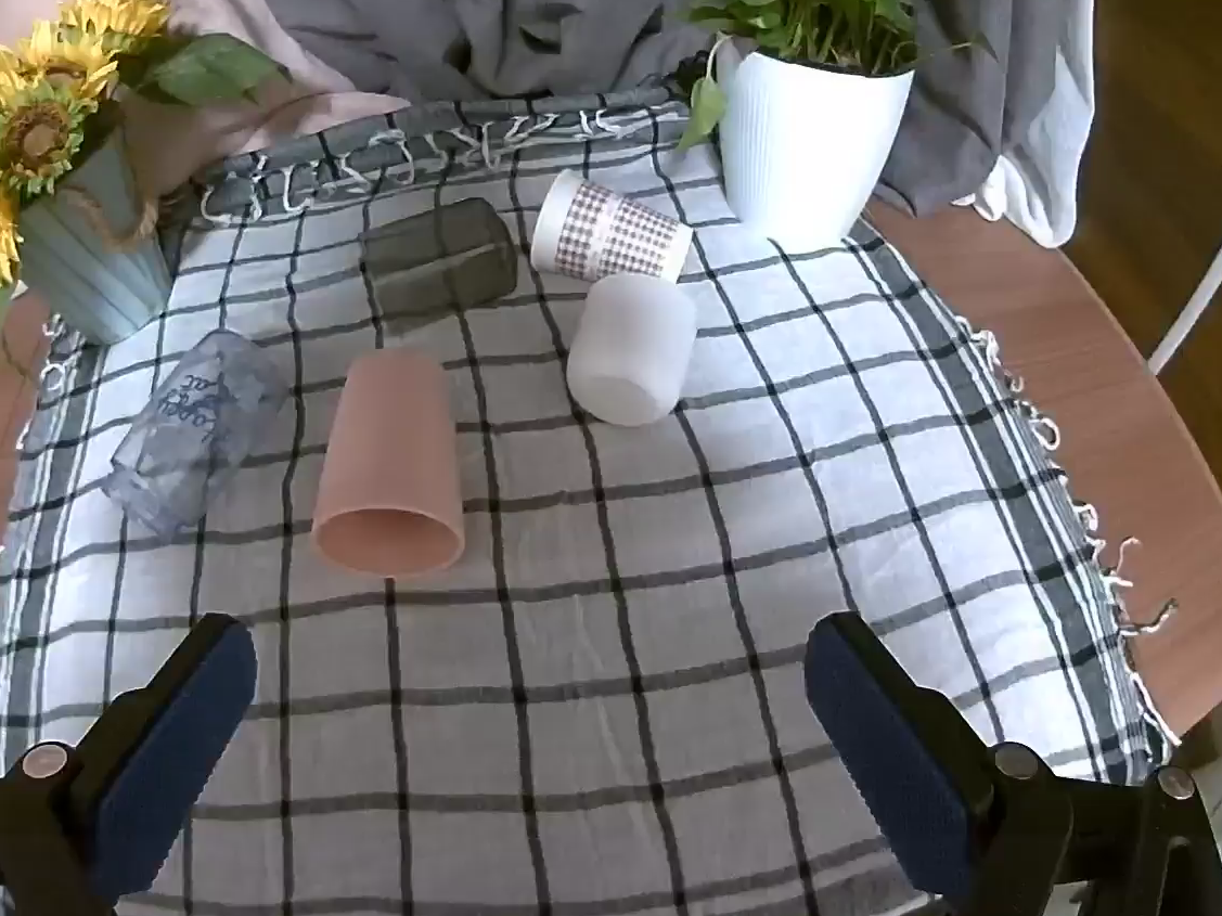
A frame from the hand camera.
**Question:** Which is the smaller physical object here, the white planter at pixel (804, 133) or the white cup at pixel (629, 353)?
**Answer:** The white cup

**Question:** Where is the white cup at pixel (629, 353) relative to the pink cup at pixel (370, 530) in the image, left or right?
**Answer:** Right

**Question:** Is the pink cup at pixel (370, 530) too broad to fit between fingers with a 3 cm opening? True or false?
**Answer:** True

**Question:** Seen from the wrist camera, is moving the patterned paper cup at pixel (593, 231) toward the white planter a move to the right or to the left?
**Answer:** Right

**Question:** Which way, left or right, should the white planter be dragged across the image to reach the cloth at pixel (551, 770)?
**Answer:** Left

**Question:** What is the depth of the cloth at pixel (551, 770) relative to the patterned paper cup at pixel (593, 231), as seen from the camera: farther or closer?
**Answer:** Closer

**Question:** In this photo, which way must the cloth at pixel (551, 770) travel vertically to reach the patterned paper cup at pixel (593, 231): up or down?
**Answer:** Up

